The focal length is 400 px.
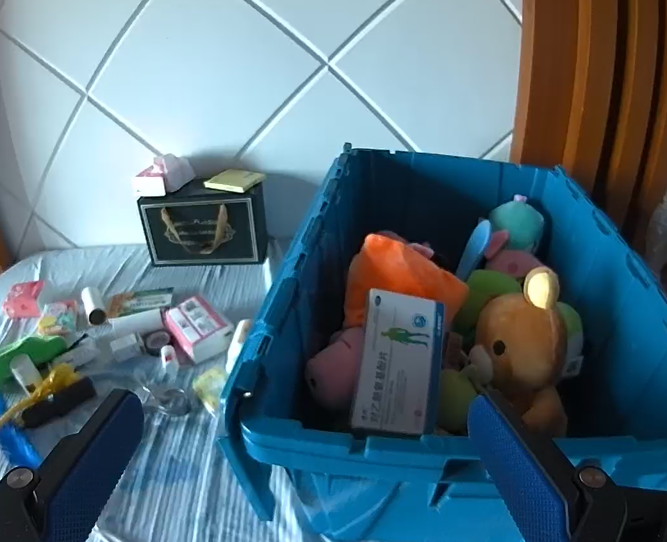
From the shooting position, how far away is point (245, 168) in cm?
89.7

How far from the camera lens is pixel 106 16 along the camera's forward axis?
658 mm

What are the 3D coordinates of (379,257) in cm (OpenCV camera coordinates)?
(4.6, -1.3, 39.1)

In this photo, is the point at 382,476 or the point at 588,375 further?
the point at 588,375

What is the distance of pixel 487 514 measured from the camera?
0.904ft

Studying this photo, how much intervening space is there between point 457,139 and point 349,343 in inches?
27.59

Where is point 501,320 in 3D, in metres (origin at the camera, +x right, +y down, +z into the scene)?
(0.159, 0.046, 0.350)

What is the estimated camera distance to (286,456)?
8.64 inches

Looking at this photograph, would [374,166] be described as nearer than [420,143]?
Yes

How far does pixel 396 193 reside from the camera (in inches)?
27.23

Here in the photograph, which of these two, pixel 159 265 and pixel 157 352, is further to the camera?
pixel 159 265

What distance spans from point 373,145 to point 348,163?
1.018 feet

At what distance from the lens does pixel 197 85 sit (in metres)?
0.78

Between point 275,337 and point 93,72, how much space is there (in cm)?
86.8

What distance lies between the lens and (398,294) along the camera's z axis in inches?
13.68

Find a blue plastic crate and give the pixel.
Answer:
(655, 327)

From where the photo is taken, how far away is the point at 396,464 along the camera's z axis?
21.3 centimetres

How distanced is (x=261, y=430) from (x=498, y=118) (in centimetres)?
88.3

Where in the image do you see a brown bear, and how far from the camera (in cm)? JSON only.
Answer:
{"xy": [527, 346], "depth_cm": 32.4}

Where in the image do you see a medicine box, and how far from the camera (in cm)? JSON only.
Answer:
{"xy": [398, 372], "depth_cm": 31.6}
